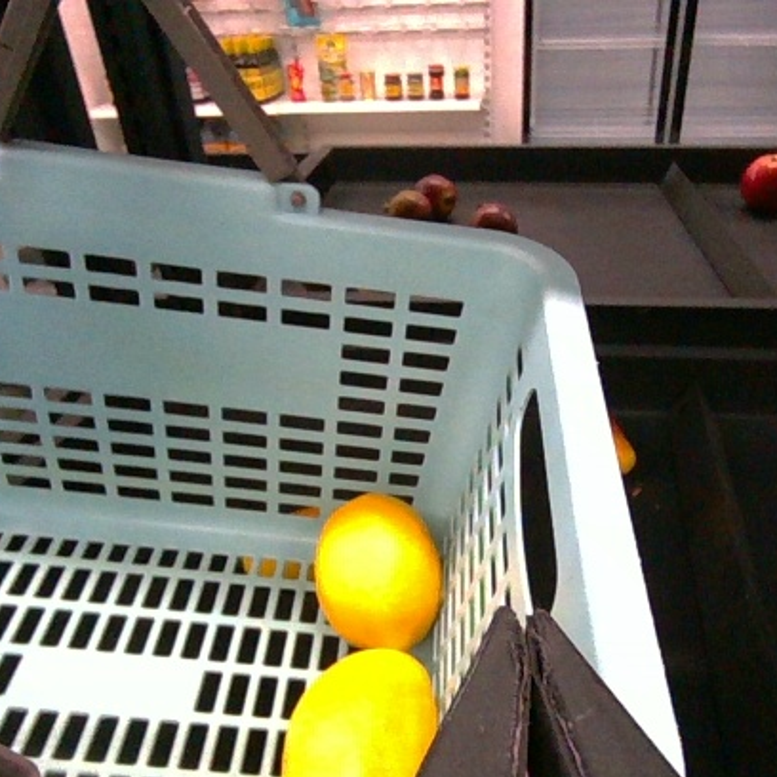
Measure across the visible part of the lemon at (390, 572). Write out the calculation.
Real size ≈ 6.4 cm
Edge pixels: (313, 572), (442, 572)
Size in the image = 442 - 313 = 129 px
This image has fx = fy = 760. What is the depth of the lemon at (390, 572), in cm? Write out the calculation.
Depth = focal length · real size / size in the image = 760 · 6.4 / 129 = 37.7 cm
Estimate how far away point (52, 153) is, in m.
0.32
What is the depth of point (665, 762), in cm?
7.2
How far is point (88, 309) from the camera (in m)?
0.35
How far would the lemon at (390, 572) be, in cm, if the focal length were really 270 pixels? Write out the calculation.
Depth = focal length · real size / size in the image = 270 · 6.4 / 129 = 13.4 cm
